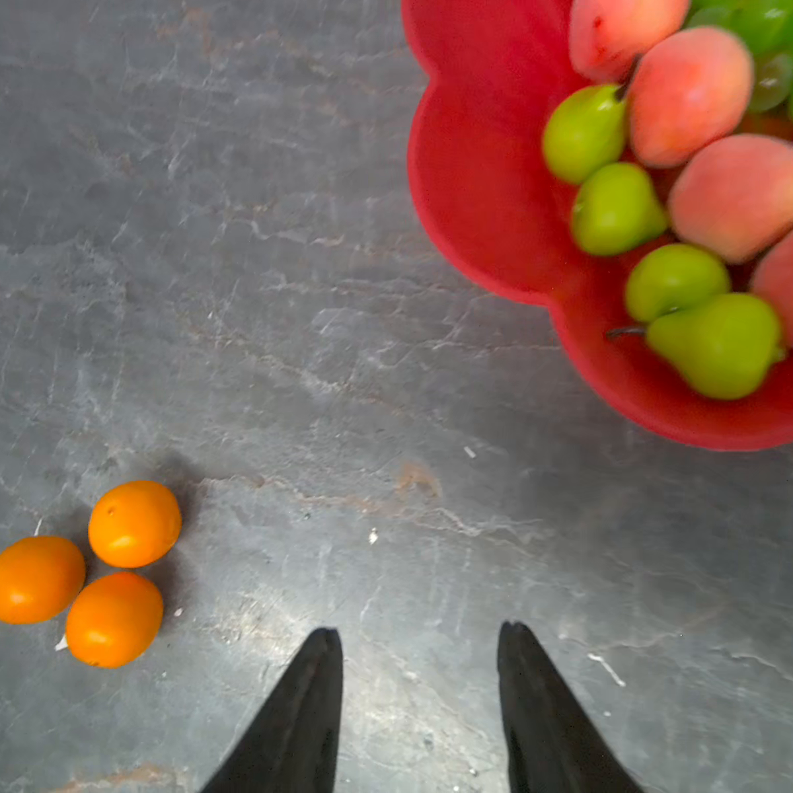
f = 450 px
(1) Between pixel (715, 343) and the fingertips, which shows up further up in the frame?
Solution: Pixel (715, 343).
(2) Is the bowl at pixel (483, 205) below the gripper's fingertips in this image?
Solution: No.
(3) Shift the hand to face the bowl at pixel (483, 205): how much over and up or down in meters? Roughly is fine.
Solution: Right by 0.02 metres / up by 0.07 metres.
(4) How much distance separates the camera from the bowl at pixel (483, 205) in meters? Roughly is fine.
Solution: About 0.17 metres.
